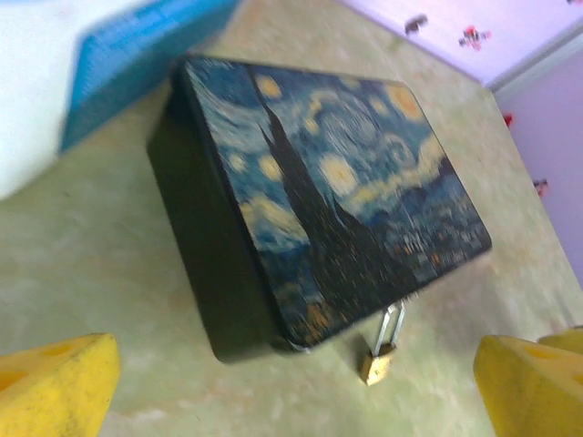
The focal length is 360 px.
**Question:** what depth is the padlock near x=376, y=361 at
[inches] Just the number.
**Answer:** 10.7

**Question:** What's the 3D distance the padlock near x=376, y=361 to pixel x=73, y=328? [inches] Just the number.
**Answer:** 8.1

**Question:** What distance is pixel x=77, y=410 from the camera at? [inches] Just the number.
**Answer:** 3.1

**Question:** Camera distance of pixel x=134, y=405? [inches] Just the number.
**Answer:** 7.7

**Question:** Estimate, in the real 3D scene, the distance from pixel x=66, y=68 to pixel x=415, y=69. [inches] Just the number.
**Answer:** 22.8

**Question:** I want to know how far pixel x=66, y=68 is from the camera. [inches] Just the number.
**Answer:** 5.7

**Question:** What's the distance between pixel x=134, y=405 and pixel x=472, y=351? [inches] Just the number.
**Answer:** 13.2

